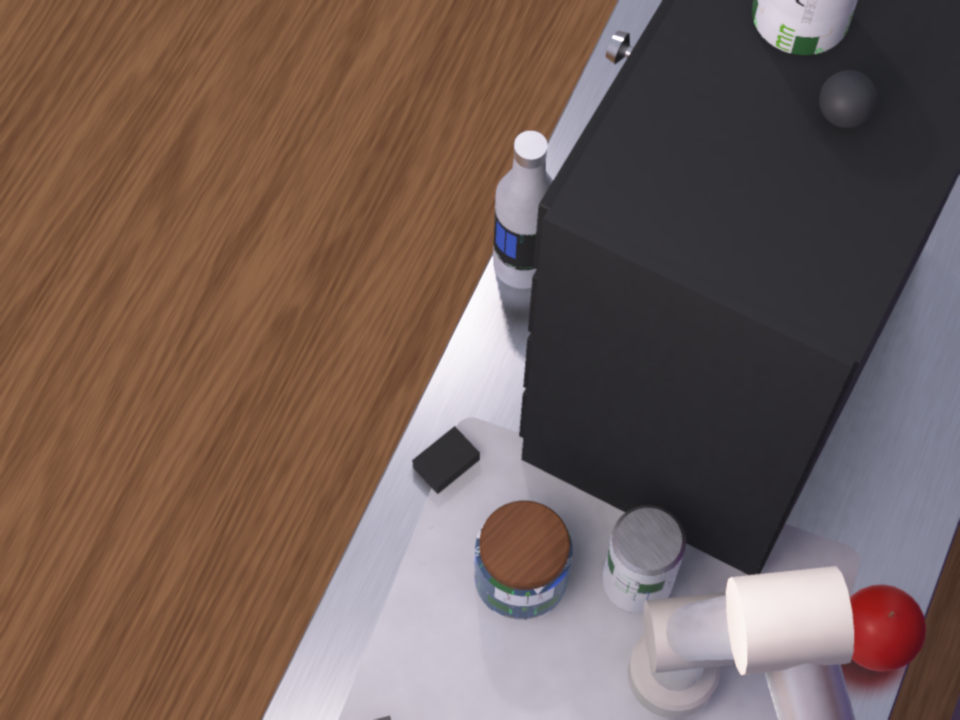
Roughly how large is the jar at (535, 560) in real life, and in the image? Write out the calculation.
Physical size ≈ 8.5 cm
Edge pixels: (475, 558), (570, 562)
Apparent size = √((570 - 475)² + (562 - 558)²) = 95 px
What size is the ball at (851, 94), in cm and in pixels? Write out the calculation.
Physical size ≈ 4.2 cm
Edge pixels: (827, 119), (868, 78)
Apparent size = √((868 - 827)² + (119 - 78)²) = 58 px
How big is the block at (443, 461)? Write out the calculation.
Physical size ≈ 5.7 cm
Edge pixels: (423, 478), (469, 441)
Apparent size = √((469 - 423)² + (478 - 441)²) = 59 px
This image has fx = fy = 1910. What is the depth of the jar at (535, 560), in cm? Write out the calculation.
Distance from the camera = focal length · physical size / apparent size = 1910 · 8.5 / 95 = 170.9 cm
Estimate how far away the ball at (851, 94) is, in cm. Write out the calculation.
Distance from the camera = focal length · physical size / apparent size = 1910 · 4.2 / 58 = 138.3 cm
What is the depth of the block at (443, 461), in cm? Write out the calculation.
Distance from the camera = focal length · physical size / apparent size = 1910 · 5.7 / 59 = 184.5 cm
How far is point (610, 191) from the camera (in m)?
1.422
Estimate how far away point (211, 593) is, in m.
2.624
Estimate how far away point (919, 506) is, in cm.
184.0
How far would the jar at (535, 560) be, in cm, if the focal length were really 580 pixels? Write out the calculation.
Distance from the camera = focal length · physical size / apparent size = 580 · 8.5 / 95 = 51.9 cm
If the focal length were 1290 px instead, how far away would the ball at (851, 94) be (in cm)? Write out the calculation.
Distance from the camera = focal length · physical size / apparent size = 1290 · 4.2 / 58 = 93.4 cm
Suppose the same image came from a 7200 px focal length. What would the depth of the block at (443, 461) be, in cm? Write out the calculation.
Distance from the camera = focal length · physical size / apparent size = 7200 · 5.7 / 59 = 695.6 cm
